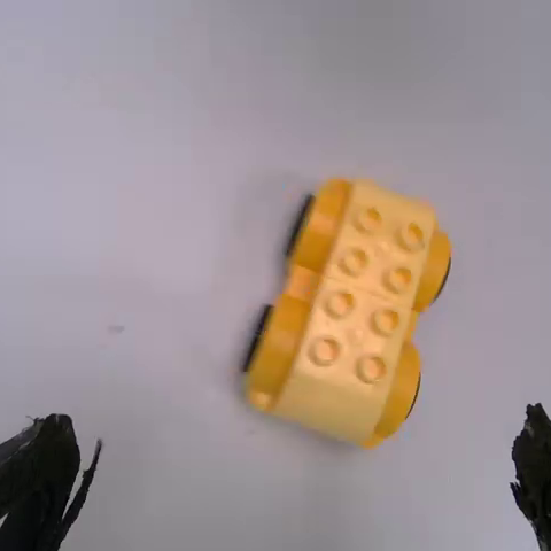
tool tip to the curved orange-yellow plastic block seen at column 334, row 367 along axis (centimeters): 4
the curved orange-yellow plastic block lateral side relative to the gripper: right
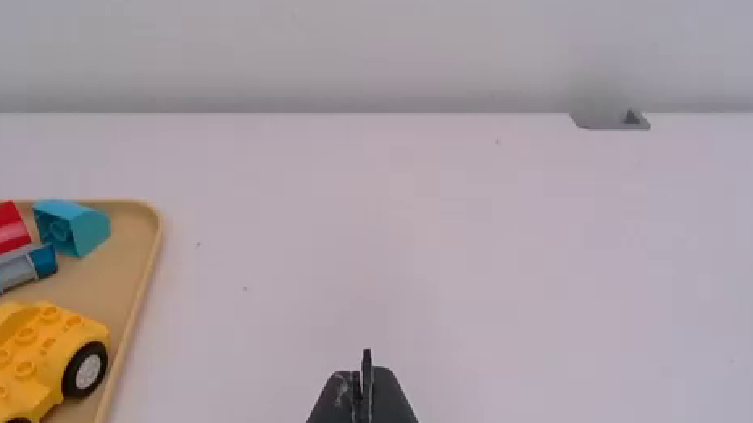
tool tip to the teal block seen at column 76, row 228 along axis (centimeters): 26
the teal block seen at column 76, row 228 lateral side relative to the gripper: left
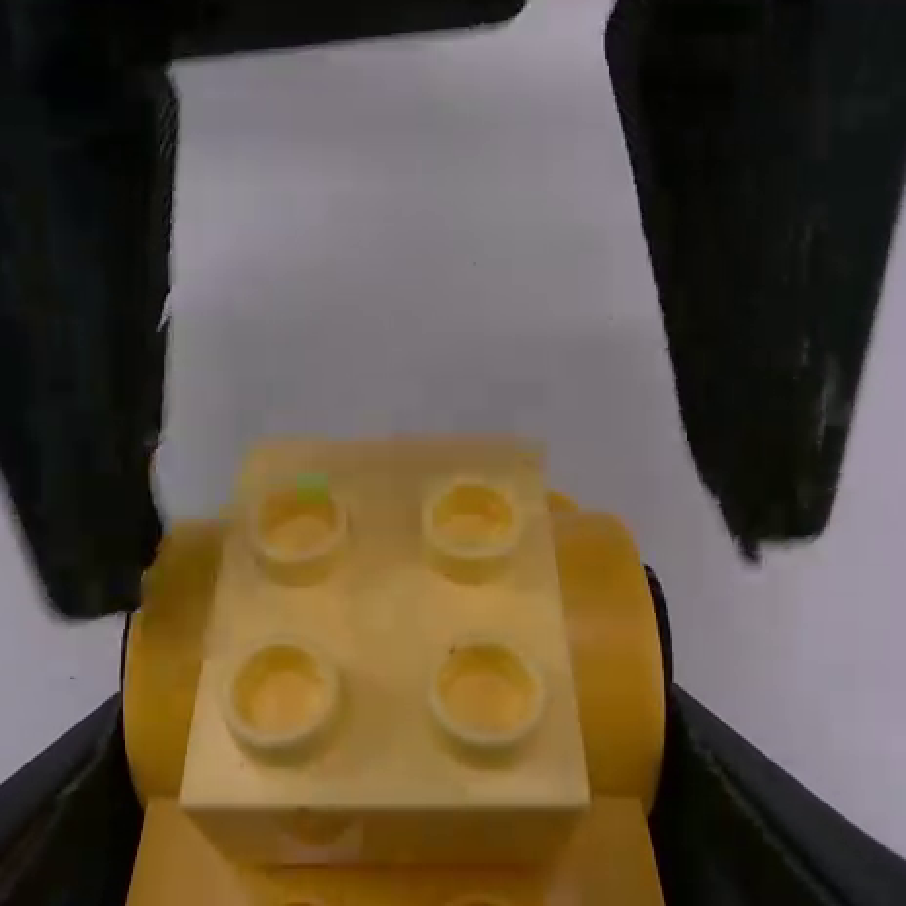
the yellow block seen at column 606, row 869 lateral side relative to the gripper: right
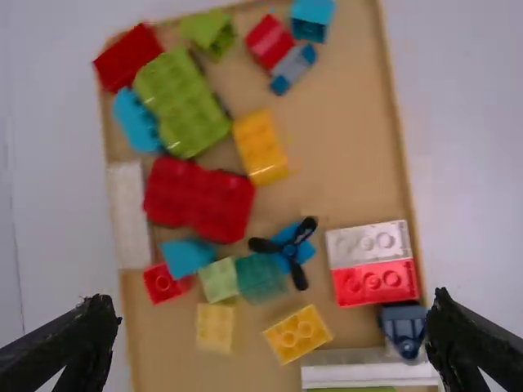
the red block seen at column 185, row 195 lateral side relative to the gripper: left
